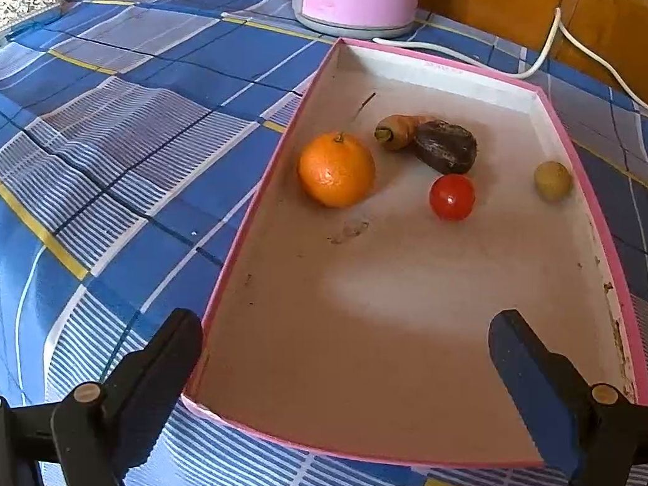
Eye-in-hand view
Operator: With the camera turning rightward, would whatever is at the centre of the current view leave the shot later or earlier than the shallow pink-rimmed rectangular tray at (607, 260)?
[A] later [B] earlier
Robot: [B]
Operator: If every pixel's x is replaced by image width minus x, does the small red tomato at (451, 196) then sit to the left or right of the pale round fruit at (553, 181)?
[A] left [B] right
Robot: [B]
